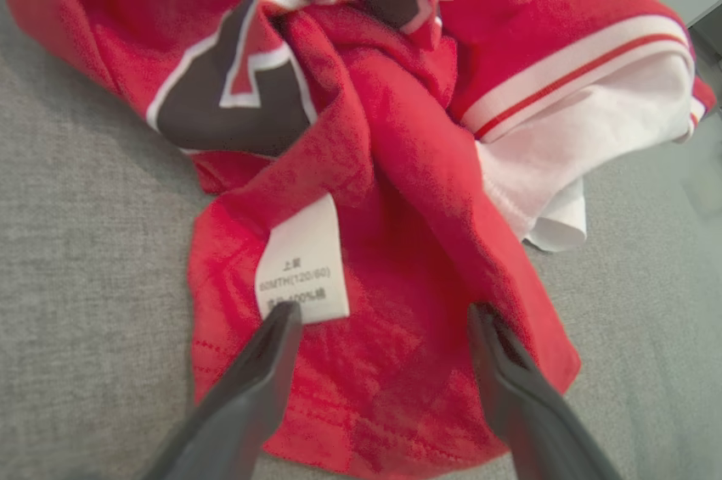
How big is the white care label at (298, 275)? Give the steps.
Actual size ≈ 2.9 cm
Opposite edges: (291, 217), (305, 324)
Apparent size = √((305 − 291)² + (324 − 217)²) = 108 px
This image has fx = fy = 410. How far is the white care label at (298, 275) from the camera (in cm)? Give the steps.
Distance = focal length × actual size / apparent size = 410 × 2.9 / 108 = 11.0 cm
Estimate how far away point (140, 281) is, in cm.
10.3
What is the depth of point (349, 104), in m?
0.09
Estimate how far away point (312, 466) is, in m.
0.11
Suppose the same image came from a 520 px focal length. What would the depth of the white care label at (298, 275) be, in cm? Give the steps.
Distance = focal length × actual size / apparent size = 520 × 2.9 / 108 = 14.0 cm
